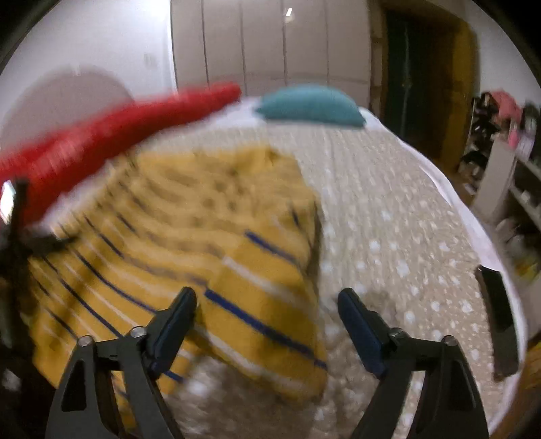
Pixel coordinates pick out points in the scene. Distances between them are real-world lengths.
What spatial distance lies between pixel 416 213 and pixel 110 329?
41.4 cm

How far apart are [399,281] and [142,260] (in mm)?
279

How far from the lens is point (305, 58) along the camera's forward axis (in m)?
1.554

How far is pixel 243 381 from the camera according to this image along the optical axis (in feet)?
0.416

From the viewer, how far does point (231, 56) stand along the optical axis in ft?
5.387

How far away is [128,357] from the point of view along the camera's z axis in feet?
0.171

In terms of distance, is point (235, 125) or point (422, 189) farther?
point (235, 125)

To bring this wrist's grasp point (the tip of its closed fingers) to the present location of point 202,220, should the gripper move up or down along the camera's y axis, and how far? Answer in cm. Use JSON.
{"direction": "up", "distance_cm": 5.1}

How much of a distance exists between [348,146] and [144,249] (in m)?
0.482

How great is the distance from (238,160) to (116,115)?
1.829 ft

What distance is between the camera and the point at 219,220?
24.6cm

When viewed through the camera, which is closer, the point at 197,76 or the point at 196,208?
the point at 196,208

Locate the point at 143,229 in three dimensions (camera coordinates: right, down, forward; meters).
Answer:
(-0.161, -0.003, 0.245)

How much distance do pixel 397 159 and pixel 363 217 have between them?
0.267 meters

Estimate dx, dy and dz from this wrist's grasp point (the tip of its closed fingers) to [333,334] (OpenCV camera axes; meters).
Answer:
(0.056, 0.049, 0.022)

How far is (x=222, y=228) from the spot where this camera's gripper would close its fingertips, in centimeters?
12.1

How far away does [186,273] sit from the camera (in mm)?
191

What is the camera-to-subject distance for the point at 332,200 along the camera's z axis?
0.284 meters

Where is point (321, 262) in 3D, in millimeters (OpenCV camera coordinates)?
(58, 32, 205)

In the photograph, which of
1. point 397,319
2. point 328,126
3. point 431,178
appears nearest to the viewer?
point 397,319

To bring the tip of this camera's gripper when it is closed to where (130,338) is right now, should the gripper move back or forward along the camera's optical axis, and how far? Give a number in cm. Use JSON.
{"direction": "back", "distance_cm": 6.8}

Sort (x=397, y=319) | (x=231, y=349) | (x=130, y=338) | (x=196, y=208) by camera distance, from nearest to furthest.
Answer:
(x=130, y=338), (x=231, y=349), (x=397, y=319), (x=196, y=208)

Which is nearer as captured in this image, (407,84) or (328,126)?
(328,126)

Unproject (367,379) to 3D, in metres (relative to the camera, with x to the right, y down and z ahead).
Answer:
(0.081, 0.115, 0.117)

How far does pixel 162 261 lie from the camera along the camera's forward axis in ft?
0.666

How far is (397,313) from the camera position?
0.154m

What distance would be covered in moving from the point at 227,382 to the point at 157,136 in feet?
2.560
